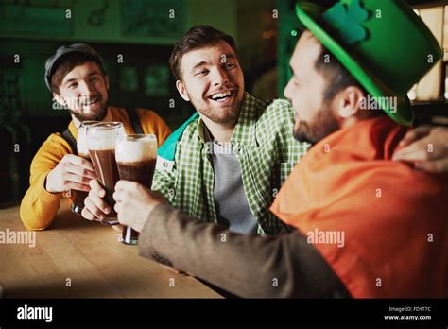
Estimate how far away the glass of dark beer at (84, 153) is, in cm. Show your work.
Endpoints: (89, 120), (74, 212)
Real size ≈ 23.6 cm
Size in pixels = √((89 - 74)² + (212 - 120)²) = 93 px
Focal length ≈ 420 px
Distance from the camera = focal length · real size / size in pixels = 420 · 23.6 / 93 = 106.6 cm
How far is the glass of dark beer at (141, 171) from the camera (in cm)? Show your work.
Endpoints: (136, 134), (136, 244)
Real size ≈ 22.5 cm
Size in pixels = 244 - 134 = 110 px
Distance from the camera = focal length · real size / size in pixels = 420 · 22.5 / 110 = 85.9 cm
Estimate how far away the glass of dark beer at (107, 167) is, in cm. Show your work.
Endpoints: (106, 121), (106, 222)
Real size ≈ 22.0 cm
Size in pixels = 222 - 121 = 101 px
Distance from the camera = focal length · real size / size in pixels = 420 · 22.0 / 101 = 91.5 cm
